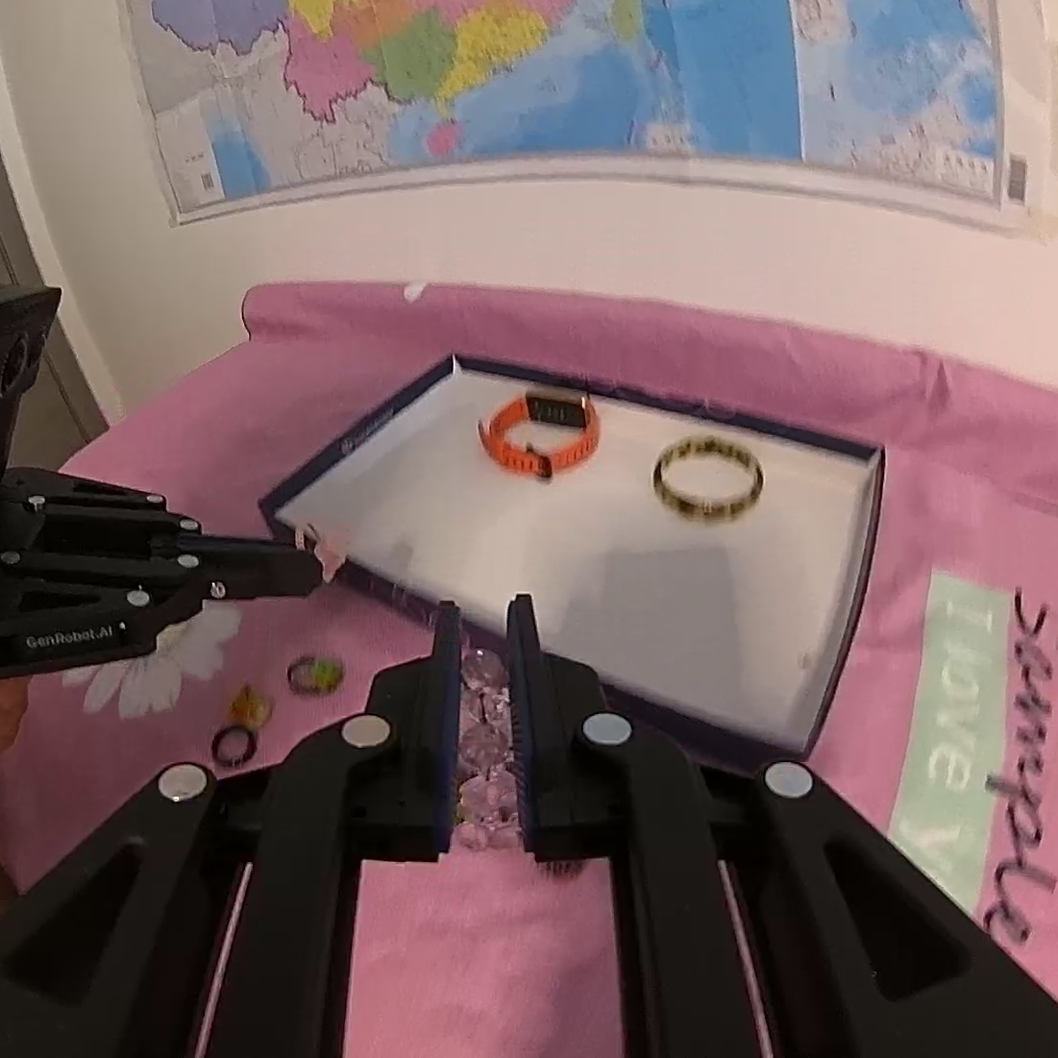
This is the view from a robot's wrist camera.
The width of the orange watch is 70mm.
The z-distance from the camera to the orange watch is 368mm.
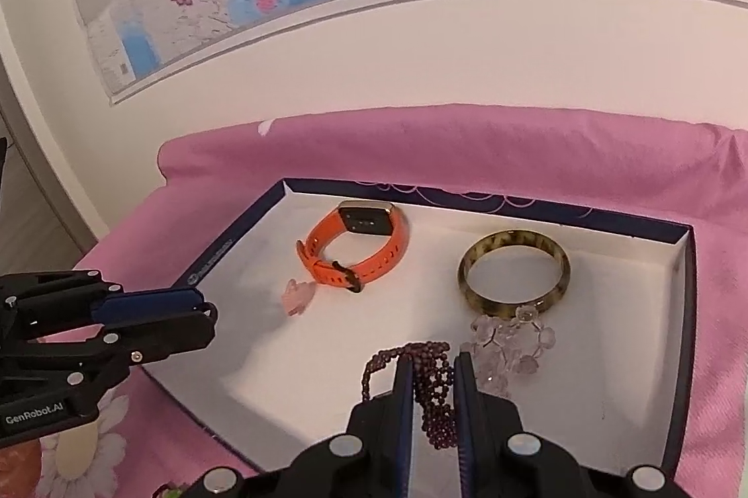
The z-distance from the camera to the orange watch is 270mm.
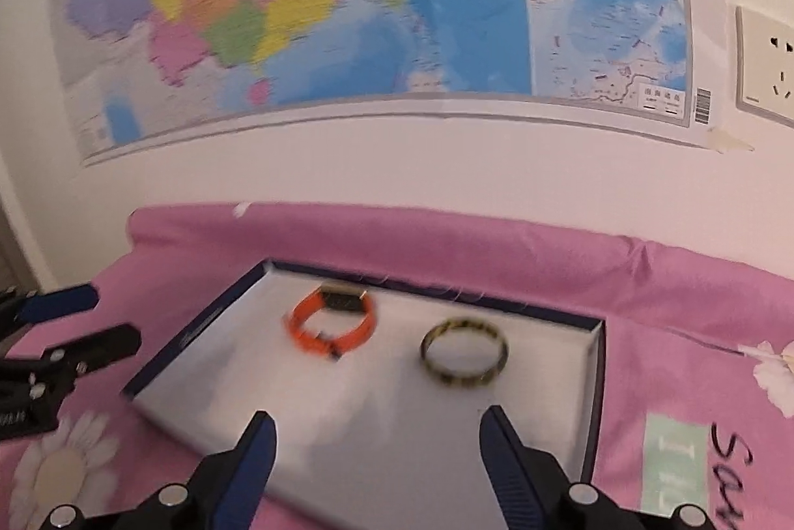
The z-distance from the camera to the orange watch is 326mm.
